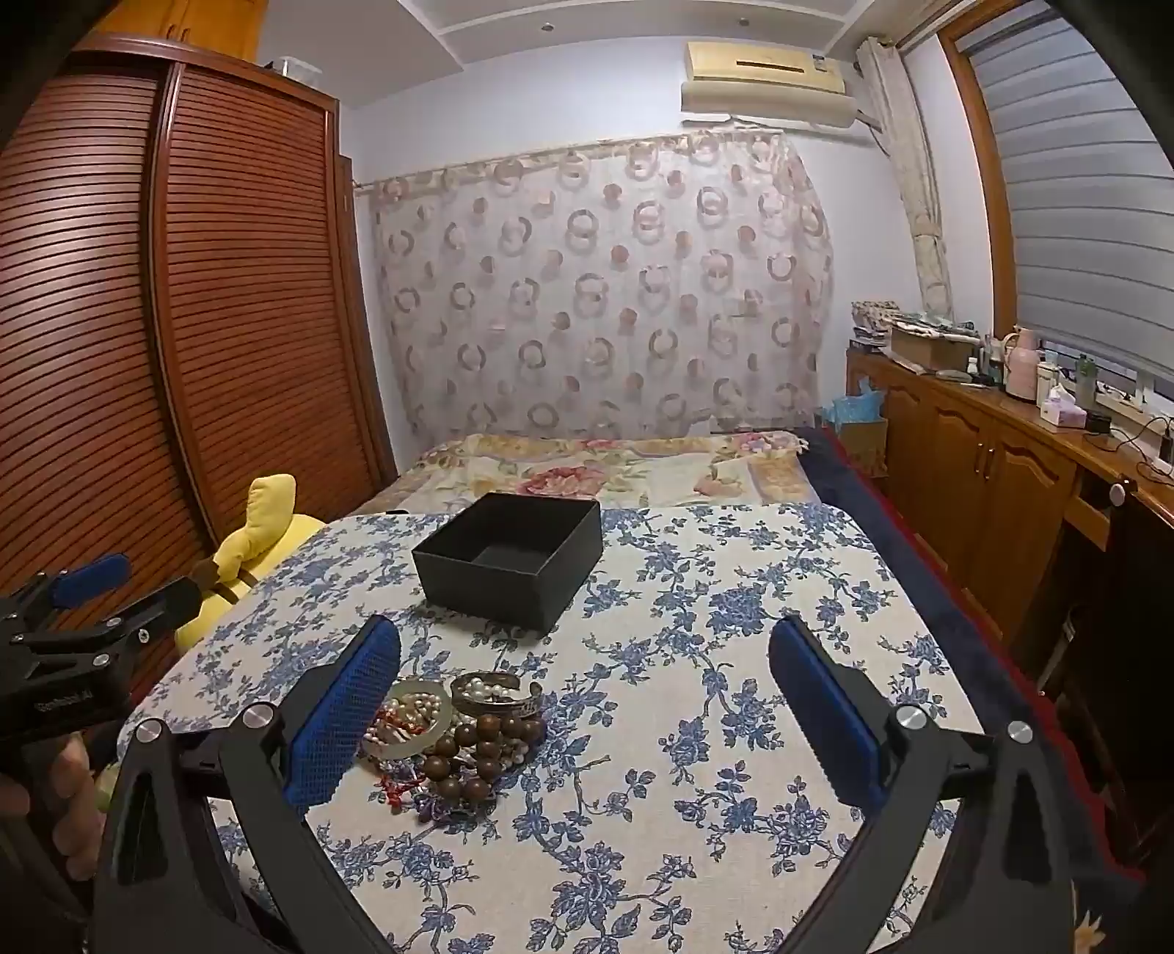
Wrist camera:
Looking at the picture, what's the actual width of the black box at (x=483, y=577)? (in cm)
Approximately 16.0 cm.
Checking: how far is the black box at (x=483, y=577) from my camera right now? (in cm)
Approximately 34.5 cm.
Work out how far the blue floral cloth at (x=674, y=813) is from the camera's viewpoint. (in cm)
Approximately 19.4 cm.
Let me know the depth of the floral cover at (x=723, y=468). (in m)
Approximately 1.300 m.
